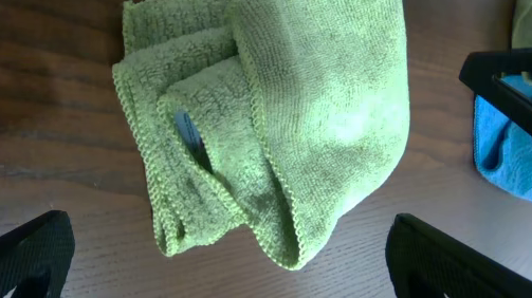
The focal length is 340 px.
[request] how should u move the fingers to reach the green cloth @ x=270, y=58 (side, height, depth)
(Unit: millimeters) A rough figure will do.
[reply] right 19, up 28, forward 65
